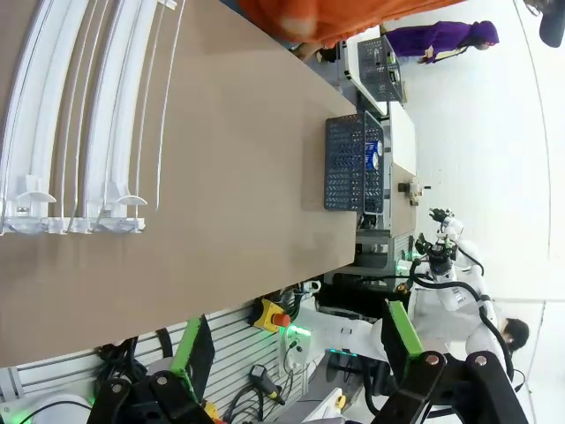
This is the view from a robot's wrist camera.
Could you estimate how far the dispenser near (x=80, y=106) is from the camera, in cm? 32.2cm
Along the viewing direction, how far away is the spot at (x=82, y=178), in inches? 13.3in
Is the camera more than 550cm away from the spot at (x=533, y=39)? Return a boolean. False
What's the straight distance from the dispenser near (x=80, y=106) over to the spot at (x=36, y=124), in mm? 68mm
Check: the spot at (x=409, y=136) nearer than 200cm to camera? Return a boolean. False
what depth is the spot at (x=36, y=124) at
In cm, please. 27.1cm
